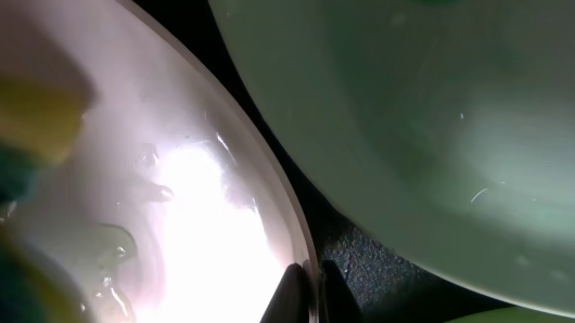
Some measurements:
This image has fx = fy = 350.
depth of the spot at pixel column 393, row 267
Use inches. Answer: 4.3 inches
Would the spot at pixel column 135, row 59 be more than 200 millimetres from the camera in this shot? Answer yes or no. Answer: no
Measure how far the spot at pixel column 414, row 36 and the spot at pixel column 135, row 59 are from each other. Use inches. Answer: 2.7 inches
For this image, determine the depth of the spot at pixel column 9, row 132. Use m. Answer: 0.098 metres
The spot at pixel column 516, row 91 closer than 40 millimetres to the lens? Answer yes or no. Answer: no
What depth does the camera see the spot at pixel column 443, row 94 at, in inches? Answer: 3.5 inches
